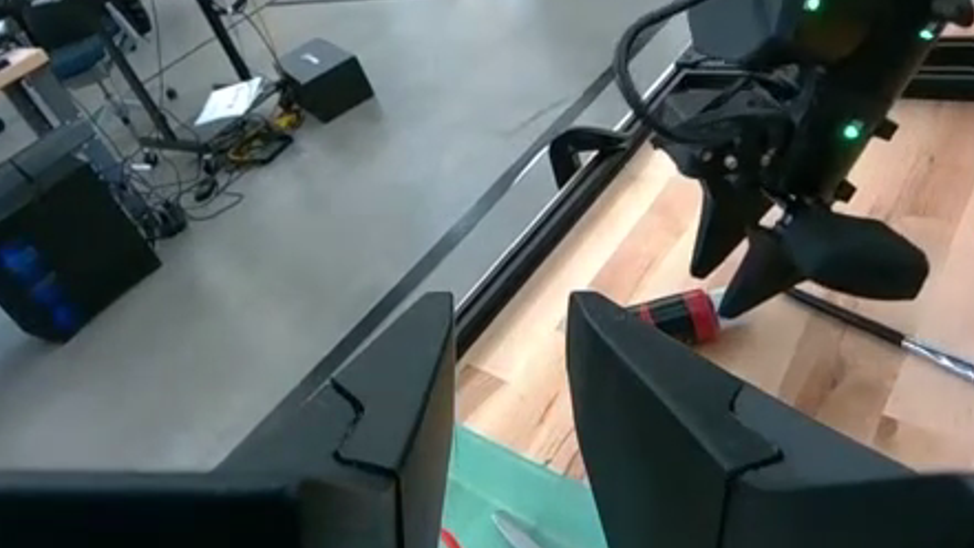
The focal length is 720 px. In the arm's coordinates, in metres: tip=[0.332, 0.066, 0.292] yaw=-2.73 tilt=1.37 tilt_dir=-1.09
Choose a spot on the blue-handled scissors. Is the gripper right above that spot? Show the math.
Blue-handled scissors: pixel (517, 533)
Where the gripper would land: below the picture
Offset right in the picture ≈ -0.076 m
Offset up in the picture ≈ 0.161 m
Picture right, in the arm's axes = (cos(yaw), sin(yaw)) = (cos(-2.73), sin(-2.73)) = (-0.916, -0.400)
Picture up, in the arm's axes = (-sin(yaw), cos(yaw)) = (0.400, -0.916)
Move = offset right × picture right + offset up × picture up = -0.076 × (-0.916, -0.400) + 0.161 × (0.400, -0.916) = (0.134, -0.117) m
Goal = tip + move = (0.332, 0.066) + (0.134, -0.117) = (0.466, -0.051) m
Distance to move = √(0.134² + (-0.117)²) = 0.178 m
Lined up (within 0.02 m)? 0.178 ≥ 0.02, so no
